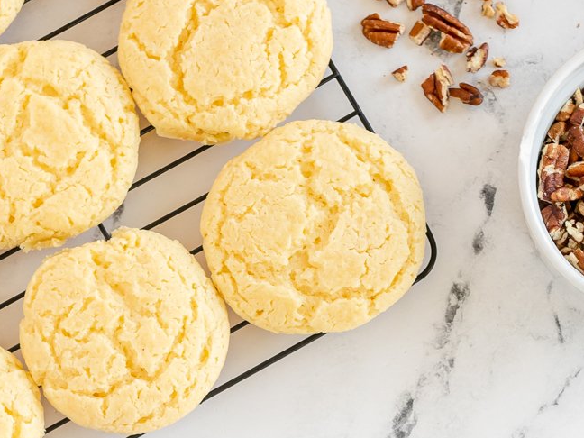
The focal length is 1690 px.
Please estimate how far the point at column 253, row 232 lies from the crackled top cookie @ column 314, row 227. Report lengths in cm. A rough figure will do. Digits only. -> 2
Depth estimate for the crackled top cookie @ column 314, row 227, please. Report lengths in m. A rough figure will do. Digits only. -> 0.61
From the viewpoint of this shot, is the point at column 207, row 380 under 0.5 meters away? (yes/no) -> no
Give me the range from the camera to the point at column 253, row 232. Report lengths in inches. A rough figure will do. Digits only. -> 24
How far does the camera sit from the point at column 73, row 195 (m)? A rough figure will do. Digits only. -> 0.62
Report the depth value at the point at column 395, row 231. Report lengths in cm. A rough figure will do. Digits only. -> 61
